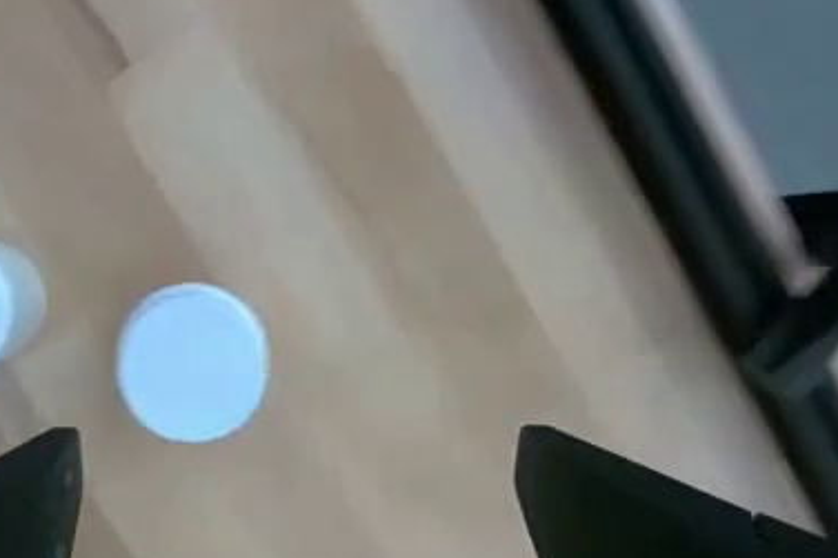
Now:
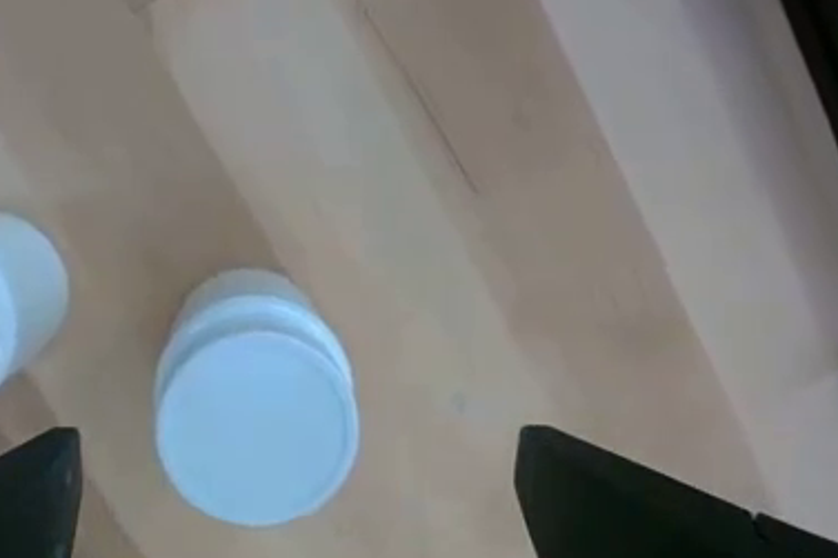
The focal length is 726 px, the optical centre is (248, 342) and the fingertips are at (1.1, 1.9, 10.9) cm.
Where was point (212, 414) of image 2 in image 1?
[165, 355]
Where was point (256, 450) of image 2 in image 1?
[195, 382]
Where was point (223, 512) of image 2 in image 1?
[170, 431]
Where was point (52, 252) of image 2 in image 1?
[33, 269]
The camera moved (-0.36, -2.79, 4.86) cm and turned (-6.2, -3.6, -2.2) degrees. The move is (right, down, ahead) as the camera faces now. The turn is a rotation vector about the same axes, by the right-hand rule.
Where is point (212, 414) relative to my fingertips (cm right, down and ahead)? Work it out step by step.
Same point in image 1: (165, 355)
Lens distortion: small
Without the rotation = (165, 355) rotated by (6.2, 3.6, 2.2) degrees = (212, 274)
Shift in y = 274 - 414 = -140 px
Pixels from centre = 274 - 342 = -68 px
Depth = (focal length × move down - pixels from centre × move ahead) / shift = (726 × (-2.79) - (-68) × 4.86) / (-140) = (-2025.54 - (-330.48)) / (-140) = -1695.06 / (-140) = 12.1 cm
Right of the camera = (x - centre x) × depth / focal length = (212 - 248) × 12.1 / 726 = -0.6 cm
Down from the camera = (y - centre y) × depth / focal length = (414 - 342) × 12.1 / 726 = 1.2 cm
From the fingertips = (right, down, depth) - fingertips = (-0.6, 1.2, 12.1) - (1.1, 1.9, 10.9) = (-1.7, -0.7, 1.2) cm
Between the fingers? maybe
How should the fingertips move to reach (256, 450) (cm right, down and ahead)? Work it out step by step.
Same point in image 1: (195, 382)
Lens distortion: small
Without the rotation = (195, 382) rotated by (6.2, 3.6, 2.2) degrees = (241, 302)
Shift in y = 302 - 450 = -148 px
Pixels from centre = 302 - 342 = -40 px
Depth = (focal length × move down - pixels from centre × move ahead) / shift = (726 × (-2.79) - (-40) × 4.86) / (-148) = (-2025.54 - (-194.4)) / (-148) = -1831.14 / (-148) = 12.4 cm
Right of the camera = (x - centre x) × depth / focal length = (256 - 248) × 12.4 / 726 = 0.1 cm
Down from the camera = (y - centre y) × depth / focal length = (450 - 342) × 12.4 / 726 = 1.8 cm
From the fingertips = (right, down, depth) - fingertips = (0.1, 1.8, 12.4) - (1.1, 1.9, 10.9) = (-1.0, -0.1, 1.5) cm
Between the fingers? maybe
